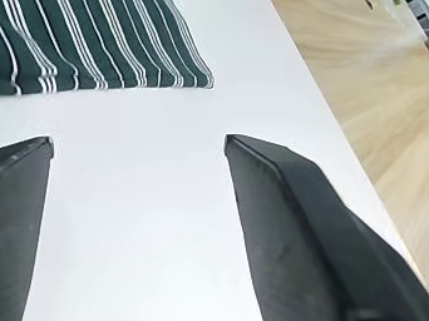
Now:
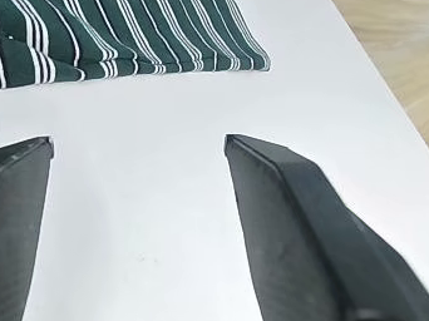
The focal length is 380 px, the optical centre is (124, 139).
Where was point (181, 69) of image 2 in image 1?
[123, 85]
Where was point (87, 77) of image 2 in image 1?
[23, 92]
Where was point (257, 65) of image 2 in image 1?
[201, 83]
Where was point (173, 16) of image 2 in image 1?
[121, 33]
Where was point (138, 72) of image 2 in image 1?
[79, 87]
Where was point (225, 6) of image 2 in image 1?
[174, 24]
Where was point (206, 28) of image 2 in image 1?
[153, 45]
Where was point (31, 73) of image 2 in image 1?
out of view
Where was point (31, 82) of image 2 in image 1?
out of view
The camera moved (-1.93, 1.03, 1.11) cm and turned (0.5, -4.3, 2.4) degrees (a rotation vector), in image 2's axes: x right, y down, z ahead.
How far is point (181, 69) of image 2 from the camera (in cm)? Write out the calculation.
Same point in image 1: (123, 85)
Lens distortion: small
Corrected for the turn = (123, 85) rotated by (-0.5, 4.3, -2.4) degrees = (149, 88)
Parallax in x = 149 − 181 = -32 px
Pixels from centre = 149 − 124 = 25 px
Depth = (focal length × move right − pixels from centre × move ahead) ÷ parallax = (380 × (-1.93) − 25 × 1.11) ÷ (-32) = (-733.4 − 27.75) ÷ (-32) = -761.15 ÷ (-32) = 23.8 cm
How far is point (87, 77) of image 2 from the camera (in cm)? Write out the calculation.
Same point in image 1: (23, 92)
Lens distortion: small
Corrected for the turn = (23, 92) rotated by (-0.5, 4.3, -2.4) degrees = (51, 100)
Parallax in x = 51 − 87 = -36 px
Pixels from centre = 51 − 124 = -73 px
Depth = (focal length × move right − pixels from centre × move ahead) ÷ parallax = (380 × (-1.93) − (-73) × 1.11) ÷ (-36) = (-733.4 − (-81.03)) ÷ (-36) = -652.37 ÷ (-36) = 18.1 cm
